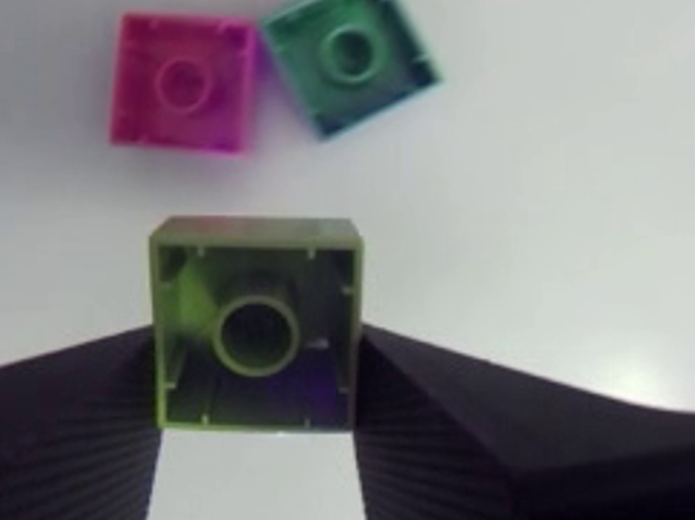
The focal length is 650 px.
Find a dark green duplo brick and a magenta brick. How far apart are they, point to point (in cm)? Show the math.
Dark green duplo brick: at (357, 67), depth: about 14.6 cm
Magenta brick: at (185, 53), depth: about 15.1 cm
Offset in the image plane: about 4.0 cm
Depth offset = 15.1 - 14.6 = 0.5 cm
Distance = sqrt(offset in the image plane^2 + depth offset^2) = sqrt(4.0^2 + 0.5^2) = 4.0 cm
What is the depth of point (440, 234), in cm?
16.2
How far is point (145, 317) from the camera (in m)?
0.17
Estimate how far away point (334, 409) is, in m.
0.10
